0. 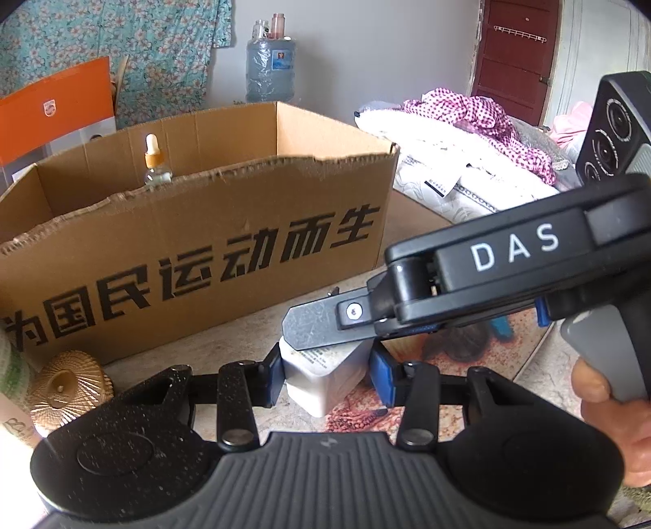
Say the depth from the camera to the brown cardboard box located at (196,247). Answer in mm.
159
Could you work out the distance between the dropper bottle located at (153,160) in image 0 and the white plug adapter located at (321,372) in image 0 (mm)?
286
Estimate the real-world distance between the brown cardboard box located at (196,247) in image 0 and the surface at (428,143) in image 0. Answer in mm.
488
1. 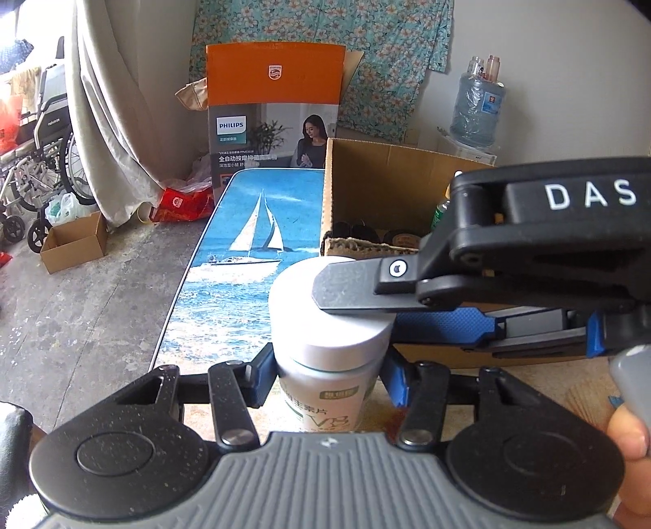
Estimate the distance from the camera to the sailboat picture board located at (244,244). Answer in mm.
346
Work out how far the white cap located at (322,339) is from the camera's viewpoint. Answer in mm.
101
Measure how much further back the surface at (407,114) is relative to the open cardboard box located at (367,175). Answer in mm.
1153
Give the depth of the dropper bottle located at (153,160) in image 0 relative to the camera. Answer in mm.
266
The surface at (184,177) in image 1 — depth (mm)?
1289
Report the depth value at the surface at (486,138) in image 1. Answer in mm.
1356
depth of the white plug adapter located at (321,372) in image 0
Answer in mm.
116
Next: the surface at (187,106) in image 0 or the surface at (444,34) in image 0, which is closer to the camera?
surface at (187,106) in image 0
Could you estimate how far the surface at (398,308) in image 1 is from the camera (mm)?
94
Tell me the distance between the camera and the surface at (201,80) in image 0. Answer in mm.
1279
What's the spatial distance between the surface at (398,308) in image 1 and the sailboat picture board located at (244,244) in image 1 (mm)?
283
